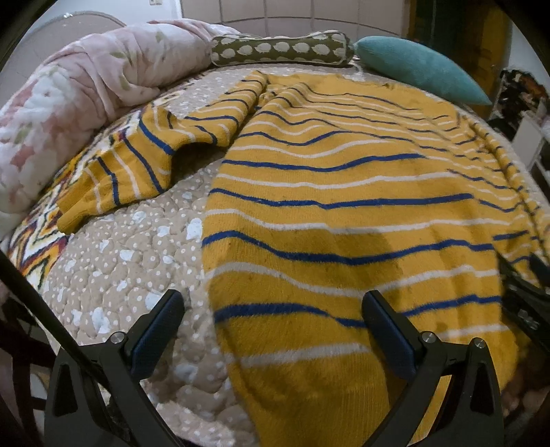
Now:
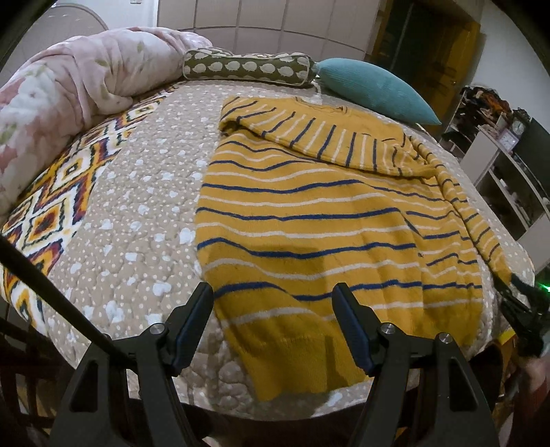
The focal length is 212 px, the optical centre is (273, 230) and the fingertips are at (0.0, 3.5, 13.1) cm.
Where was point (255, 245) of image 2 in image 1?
[286, 243]
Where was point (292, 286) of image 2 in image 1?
[336, 306]
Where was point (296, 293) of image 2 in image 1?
[342, 316]
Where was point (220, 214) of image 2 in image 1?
[239, 198]
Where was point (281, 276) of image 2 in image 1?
[320, 290]
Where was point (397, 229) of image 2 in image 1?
[474, 223]
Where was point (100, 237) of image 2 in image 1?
[99, 230]
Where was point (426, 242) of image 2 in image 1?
[496, 244]
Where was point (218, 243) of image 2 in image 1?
[229, 239]
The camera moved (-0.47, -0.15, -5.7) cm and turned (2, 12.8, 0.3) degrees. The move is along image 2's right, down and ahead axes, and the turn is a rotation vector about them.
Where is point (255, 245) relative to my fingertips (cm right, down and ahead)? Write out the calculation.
Match in image 1: (286, 243)
Lens distortion: small
Corrected for the turn = (286, 243) rotated by (-2, -12.8, -0.3) degrees = (238, 251)
Parallax in x = 238 - 255 = -17 px
Pixels from centre = 238 - 273 = -35 px
Depth = (focal length × move right - pixels from centre × move ahead) / parallax = (212 × (-0.47) - (-35) × (-5.7)) / (-17) = (-99.64 - 199.5) / (-17) = -299.14 / (-17) = 17.6 cm
Right of the camera = (x - centre x) × depth / focal length = (255 - 273) × 17.6 / 212 = -1.5 cm
Down from the camera = (y - centre y) × depth / focal length = (245 - 230) × 17.6 / 212 = 1.2 cm
Offset = (right, down, depth) - fingertips = (-1.5, 1.2, 17.6) - (0.0, 3.5, 13.1) = (-1.5, -2.3, 4.5) cm
Is that point where the fingertips would close? no
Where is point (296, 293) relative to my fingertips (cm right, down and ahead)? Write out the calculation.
Match in image 1: (342, 316)
Lens distortion: too large to triangulate
Depth by eye ≈ 15.8 cm
Right of the camera ≈ 1.8 cm
Down from the camera ≈ 4.9 cm
Offset = (right, down, depth) - fingertips = (1.8, 4.9, 15.8) - (0.0, 3.5, 13.1) = (1.8, 1.4, 2.7) cm
Is that point where the fingertips would close? no
